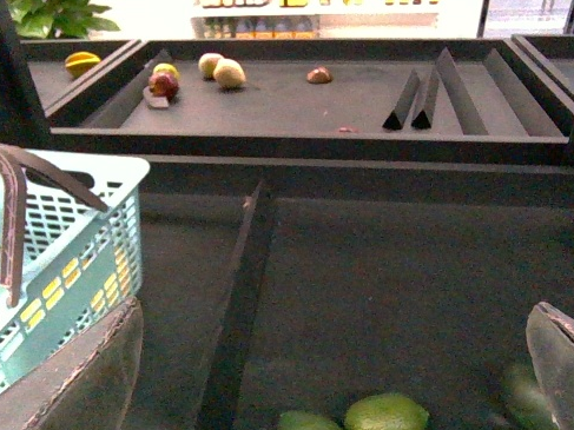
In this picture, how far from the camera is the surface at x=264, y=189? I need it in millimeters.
about 820 mm
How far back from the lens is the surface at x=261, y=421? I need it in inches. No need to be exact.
about 20 in
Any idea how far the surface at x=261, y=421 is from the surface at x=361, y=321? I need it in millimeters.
about 194 mm
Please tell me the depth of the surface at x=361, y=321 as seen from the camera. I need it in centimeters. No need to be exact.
about 63 cm
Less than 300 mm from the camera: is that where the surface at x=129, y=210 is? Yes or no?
no
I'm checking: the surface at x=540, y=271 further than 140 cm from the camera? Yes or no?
no
